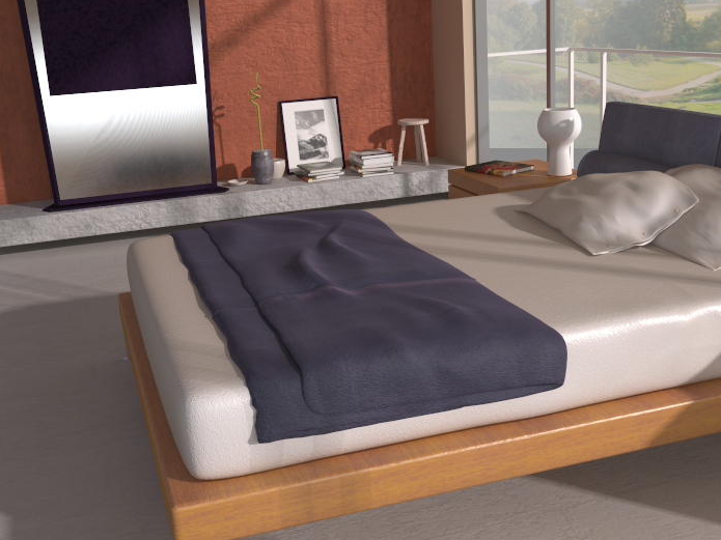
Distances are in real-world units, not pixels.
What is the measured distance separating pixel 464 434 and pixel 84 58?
440cm

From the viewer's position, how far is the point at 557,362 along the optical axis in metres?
2.55

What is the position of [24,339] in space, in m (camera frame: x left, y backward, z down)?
(1.64, -4.48, 0.34)

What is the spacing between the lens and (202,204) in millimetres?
6313

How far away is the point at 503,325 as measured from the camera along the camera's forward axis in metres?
2.59

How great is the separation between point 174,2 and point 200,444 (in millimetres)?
4443

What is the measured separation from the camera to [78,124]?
605 cm

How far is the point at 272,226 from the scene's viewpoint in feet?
12.8

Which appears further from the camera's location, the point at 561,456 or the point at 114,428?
the point at 114,428

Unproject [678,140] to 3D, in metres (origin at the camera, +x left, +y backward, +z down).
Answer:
(-1.36, -3.93, -0.55)

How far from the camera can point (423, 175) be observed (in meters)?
6.78

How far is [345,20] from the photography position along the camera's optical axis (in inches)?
271

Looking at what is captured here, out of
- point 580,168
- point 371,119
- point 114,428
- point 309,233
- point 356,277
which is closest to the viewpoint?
point 356,277

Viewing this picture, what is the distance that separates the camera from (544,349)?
254 centimetres

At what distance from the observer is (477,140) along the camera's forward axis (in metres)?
6.83

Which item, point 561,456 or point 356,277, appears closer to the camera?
point 561,456

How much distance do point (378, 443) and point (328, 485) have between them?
7.4 inches

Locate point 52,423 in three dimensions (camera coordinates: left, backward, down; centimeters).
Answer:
(118, -353, 59)

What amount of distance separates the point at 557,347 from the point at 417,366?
414 mm

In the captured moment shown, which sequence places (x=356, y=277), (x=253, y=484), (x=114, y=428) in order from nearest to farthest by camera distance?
1. (x=253, y=484)
2. (x=356, y=277)
3. (x=114, y=428)

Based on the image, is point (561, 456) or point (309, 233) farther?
point (309, 233)

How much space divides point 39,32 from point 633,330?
4.62 m

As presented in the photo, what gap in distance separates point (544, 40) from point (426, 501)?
2144 cm
